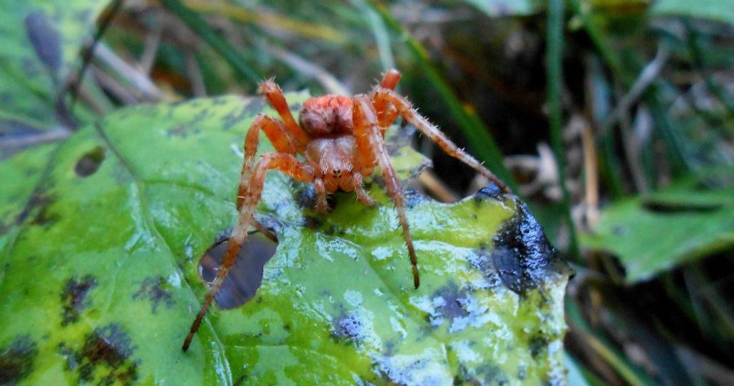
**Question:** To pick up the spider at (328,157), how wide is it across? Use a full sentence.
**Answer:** The spider at (328,157) has a width of 2.7 cm.

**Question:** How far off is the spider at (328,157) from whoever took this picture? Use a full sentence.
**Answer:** Measured from the camera, the spider at (328,157) is 5.0 cm away.

